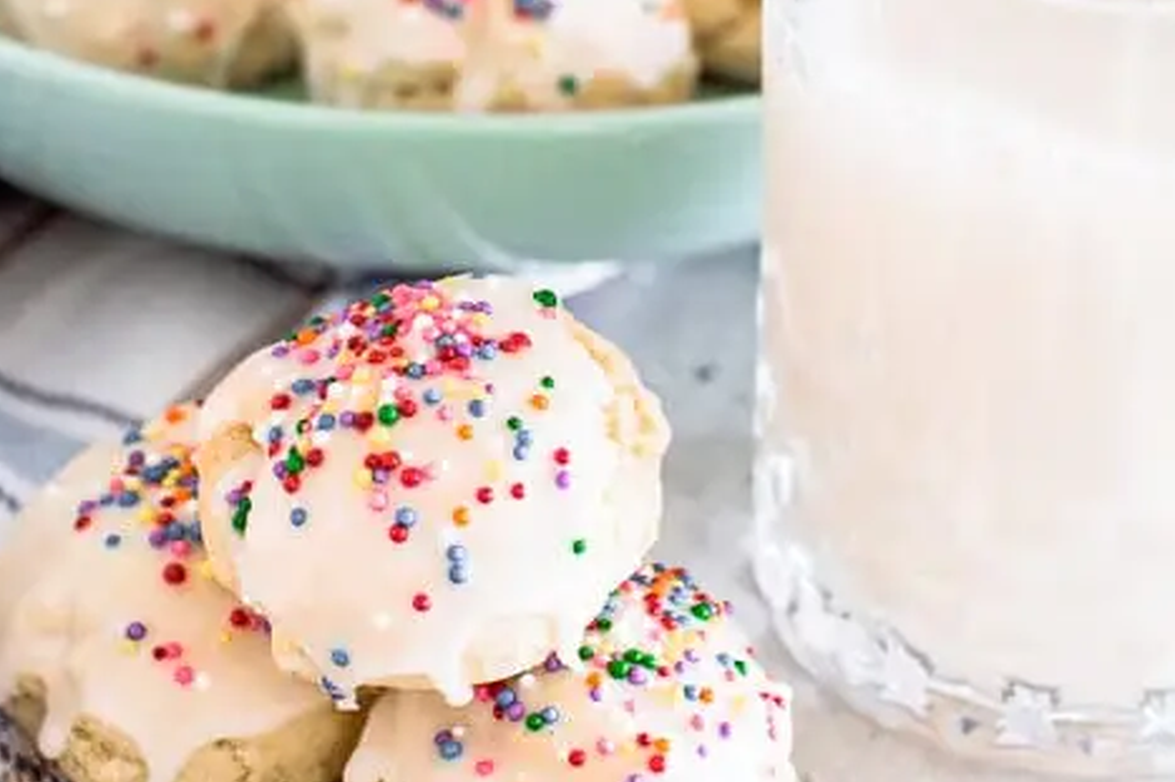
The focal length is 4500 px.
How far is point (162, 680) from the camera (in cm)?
52.5
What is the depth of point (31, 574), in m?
0.542
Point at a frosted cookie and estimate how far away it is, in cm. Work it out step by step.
Location: (431, 484)
Opposite edges: (210, 544), (662, 423)
Size in the image = sqrt((662 - 210)^2 + (544 - 423)^2) = 468 px
Real size ≈ 5.3 cm
Depth = focal length * real size / size in the image = 4500 * 5.3 / 468 = 51.0 cm
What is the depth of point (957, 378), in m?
0.526
